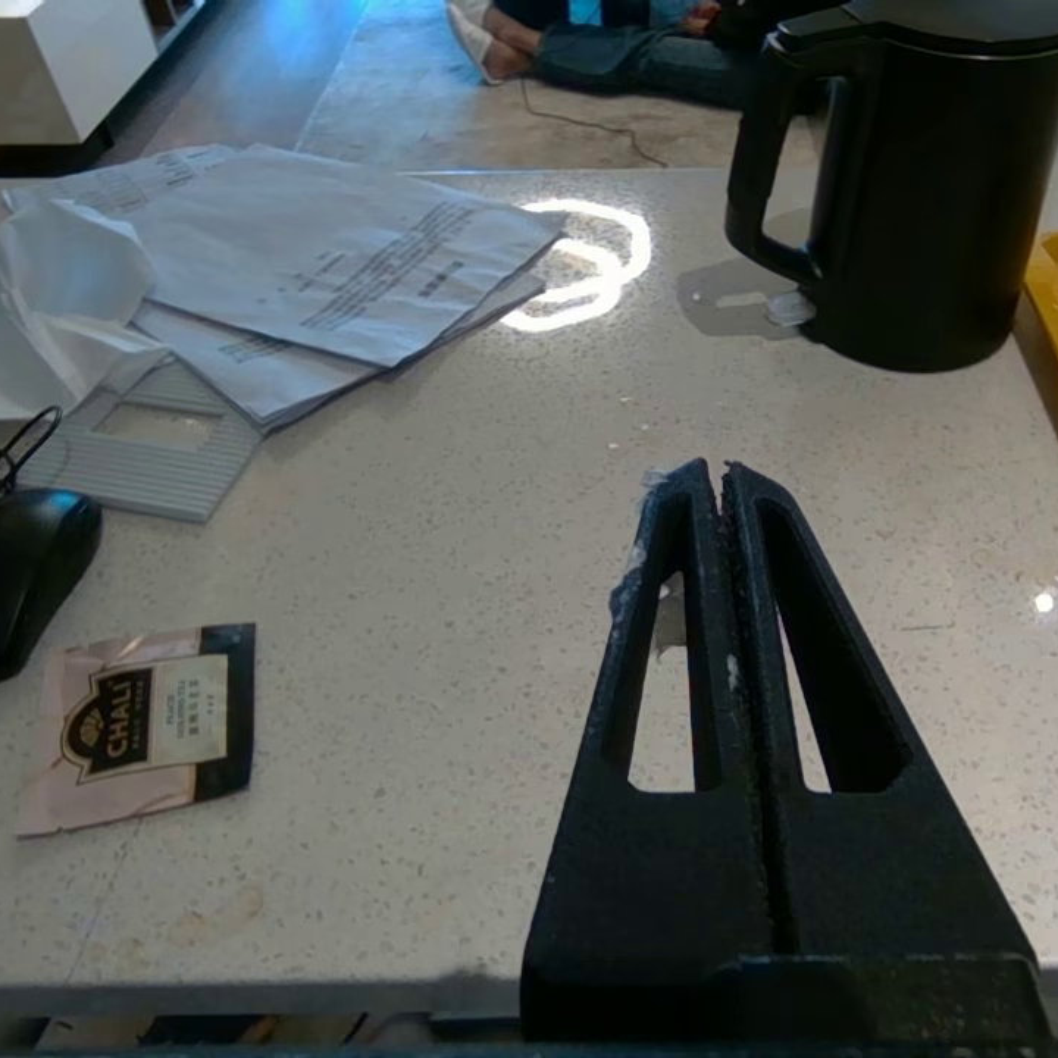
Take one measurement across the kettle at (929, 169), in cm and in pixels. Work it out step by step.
Actual size ≈ 17.0 cm
Edge pixels: (742, 119), (1042, 199)
Size in the image = sqrt((1042 - 742)^2 + (199 - 119)^2) = 310 px
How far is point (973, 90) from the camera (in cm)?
45.4
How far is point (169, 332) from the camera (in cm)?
58.3
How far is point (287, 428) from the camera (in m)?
0.54
